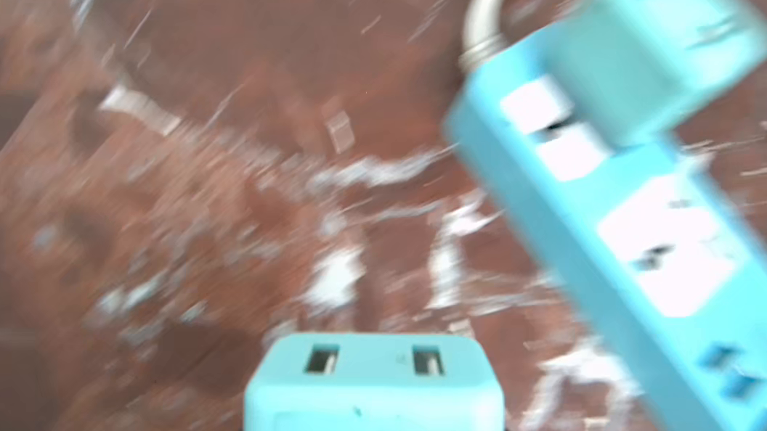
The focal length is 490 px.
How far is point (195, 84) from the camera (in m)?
0.194
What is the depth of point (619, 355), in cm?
17.6
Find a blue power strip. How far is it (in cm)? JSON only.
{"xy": [763, 398], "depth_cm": 15.2}
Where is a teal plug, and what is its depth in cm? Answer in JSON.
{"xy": [371, 413], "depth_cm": 7.2}
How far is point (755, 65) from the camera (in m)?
0.244
